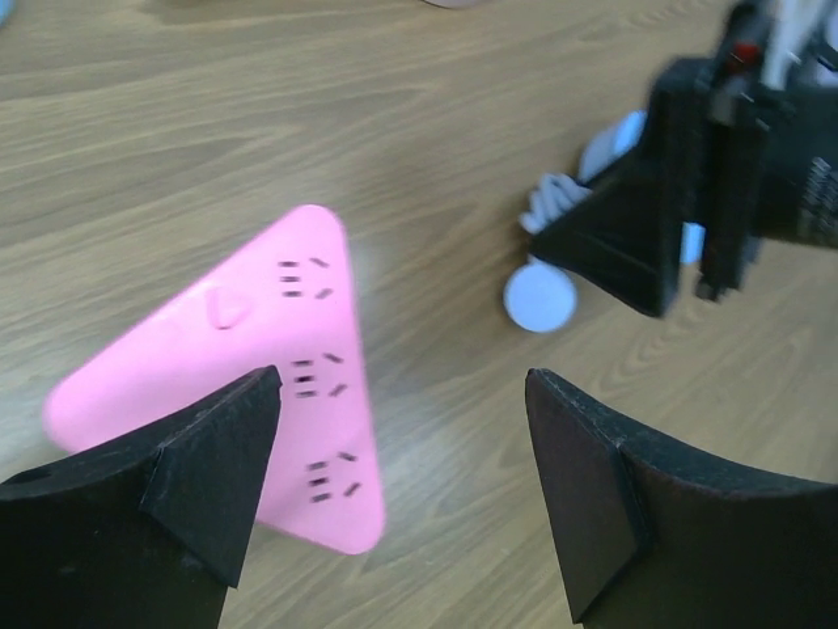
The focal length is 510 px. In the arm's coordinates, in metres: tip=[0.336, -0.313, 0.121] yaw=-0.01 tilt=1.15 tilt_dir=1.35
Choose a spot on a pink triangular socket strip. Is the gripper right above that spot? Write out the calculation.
Pink triangular socket strip: at (275, 304)
Spot straight below the gripper: (336, 394)
Offset right in the picture ≈ -0.027 m
Offset up in the picture ≈ 0.035 m
Picture right, in the arm's axes = (cos(yaw), sin(yaw)) = (cos(-0.01), sin(-0.01)) = (1.000, -0.010)
Picture up, in the arm's axes = (-sin(yaw), cos(yaw)) = (0.010, 1.000)
Move = offset right × picture right + offset up × picture up = -0.027 × (1.000, -0.010) + 0.035 × (0.010, 1.000) = (-0.027, 0.035) m
New position = tip + move = (0.336, -0.313) + (-0.027, 0.035) = (0.309, -0.278) m
Length of the move = √((-0.027)² + 0.035²) = 0.044 m
Lined up (within 0.02 m)? 0.044 ≥ 0.02, so no
